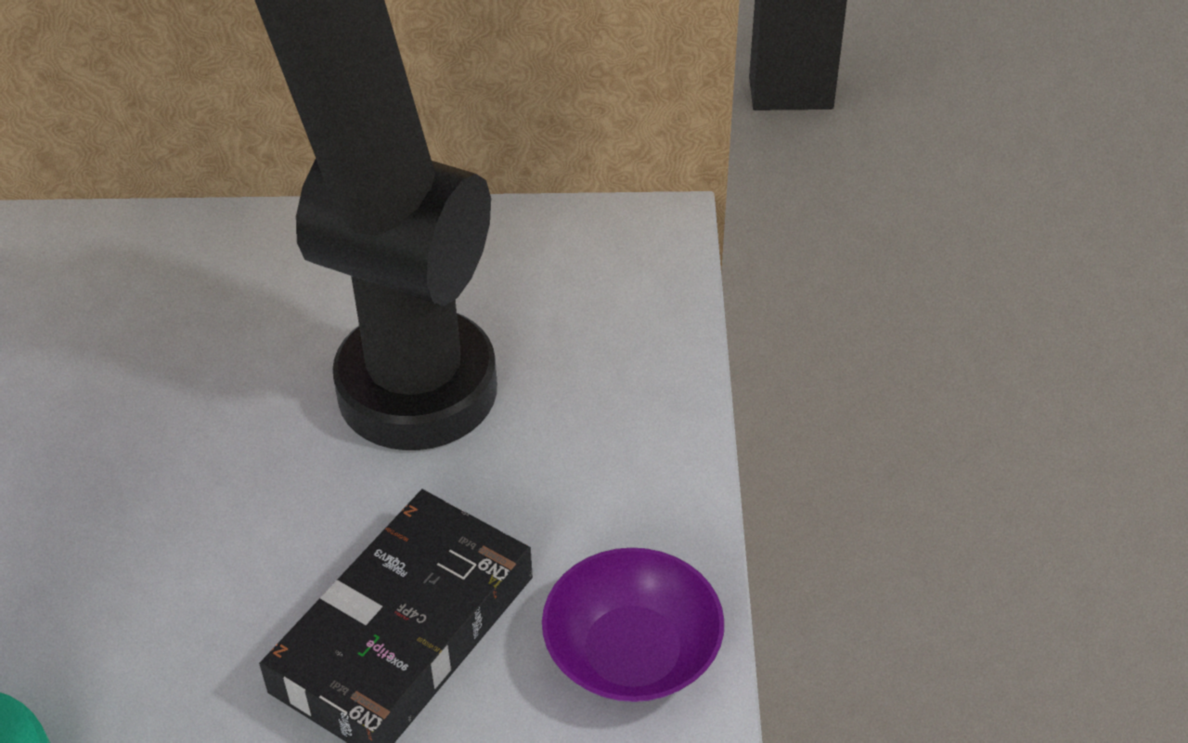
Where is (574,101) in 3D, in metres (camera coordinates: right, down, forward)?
(-0.015, -0.204, 1.234)

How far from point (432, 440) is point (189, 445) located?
17.0 centimetres

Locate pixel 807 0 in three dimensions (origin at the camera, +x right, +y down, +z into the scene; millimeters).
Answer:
(299, -519, 2281)

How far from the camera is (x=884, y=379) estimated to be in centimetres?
205.6

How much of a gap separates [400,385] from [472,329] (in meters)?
0.076

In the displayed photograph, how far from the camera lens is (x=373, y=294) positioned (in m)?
1.044

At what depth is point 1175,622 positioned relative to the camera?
1.804 meters

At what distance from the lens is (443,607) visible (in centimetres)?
99.0

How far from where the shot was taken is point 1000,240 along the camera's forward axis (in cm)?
222.9

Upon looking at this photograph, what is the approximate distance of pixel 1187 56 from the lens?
2.507 metres

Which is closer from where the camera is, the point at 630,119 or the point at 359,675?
the point at 359,675

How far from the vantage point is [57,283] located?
1.236 m

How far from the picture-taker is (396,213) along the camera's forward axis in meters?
0.979

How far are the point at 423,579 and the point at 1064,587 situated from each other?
1054mm

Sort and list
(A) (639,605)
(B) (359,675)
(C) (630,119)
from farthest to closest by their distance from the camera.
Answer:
1. (C) (630,119)
2. (A) (639,605)
3. (B) (359,675)

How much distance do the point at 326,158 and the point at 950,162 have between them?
5.123ft

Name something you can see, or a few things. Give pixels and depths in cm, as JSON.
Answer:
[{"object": "box", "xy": [397, 621], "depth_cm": 98.3}]

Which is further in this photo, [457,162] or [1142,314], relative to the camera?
[1142,314]
